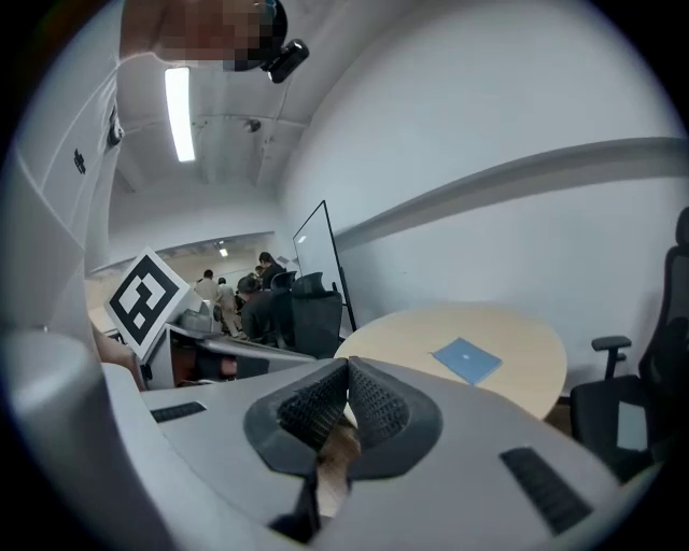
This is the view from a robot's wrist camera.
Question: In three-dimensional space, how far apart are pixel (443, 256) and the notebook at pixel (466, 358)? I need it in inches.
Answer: Estimated: 30.2 inches.

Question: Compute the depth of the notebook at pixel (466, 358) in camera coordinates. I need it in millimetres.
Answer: Depth: 475 millimetres.

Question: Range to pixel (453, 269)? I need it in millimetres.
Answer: I'd estimate 1008 millimetres.

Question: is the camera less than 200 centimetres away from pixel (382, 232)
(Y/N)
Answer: Y

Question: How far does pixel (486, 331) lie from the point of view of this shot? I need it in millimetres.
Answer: Estimated at 573 millimetres.

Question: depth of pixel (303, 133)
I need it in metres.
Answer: It's roughly 1.843 metres from the lens.

